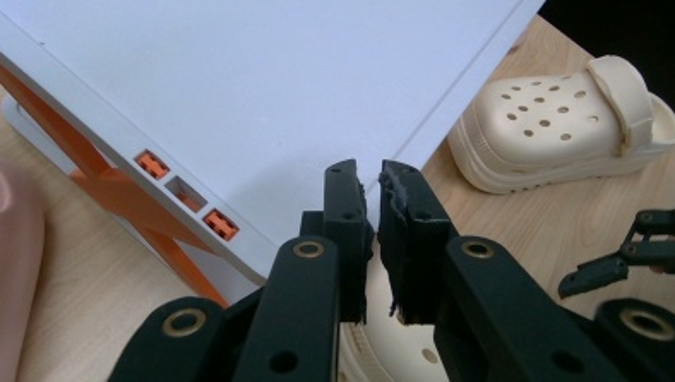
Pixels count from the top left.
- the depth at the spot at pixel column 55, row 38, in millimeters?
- 103 millimeters, roughly.
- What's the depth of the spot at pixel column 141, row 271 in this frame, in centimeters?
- Estimated at 24.9 centimeters.
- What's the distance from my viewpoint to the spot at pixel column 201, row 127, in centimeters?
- Roughly 10.7 centimeters.
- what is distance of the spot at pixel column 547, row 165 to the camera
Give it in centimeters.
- Depth: 32.6 centimeters.
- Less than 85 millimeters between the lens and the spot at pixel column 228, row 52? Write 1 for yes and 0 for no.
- 0
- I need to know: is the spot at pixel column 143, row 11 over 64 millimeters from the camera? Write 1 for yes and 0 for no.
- 1
